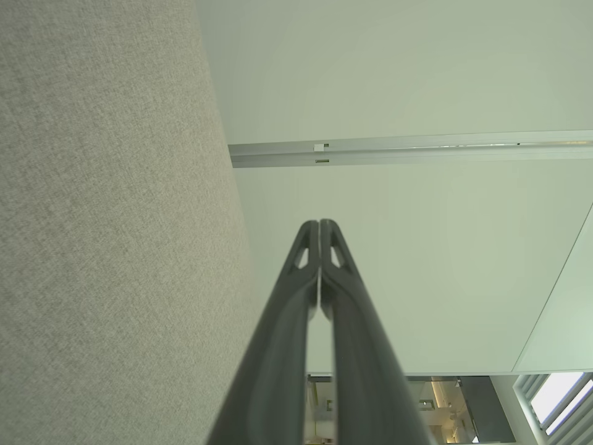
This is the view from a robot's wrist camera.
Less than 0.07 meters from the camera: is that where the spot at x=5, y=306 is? No
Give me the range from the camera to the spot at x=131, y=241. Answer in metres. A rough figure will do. 0.22 meters
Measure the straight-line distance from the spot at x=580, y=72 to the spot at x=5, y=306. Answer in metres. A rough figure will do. 0.96 meters
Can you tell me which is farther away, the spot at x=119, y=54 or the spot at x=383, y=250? The spot at x=383, y=250
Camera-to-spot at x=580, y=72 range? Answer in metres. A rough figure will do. 0.59 meters
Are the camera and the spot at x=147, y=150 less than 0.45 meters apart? Yes
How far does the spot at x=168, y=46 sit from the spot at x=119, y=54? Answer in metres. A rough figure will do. 0.08 meters
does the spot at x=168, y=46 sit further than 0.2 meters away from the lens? Yes
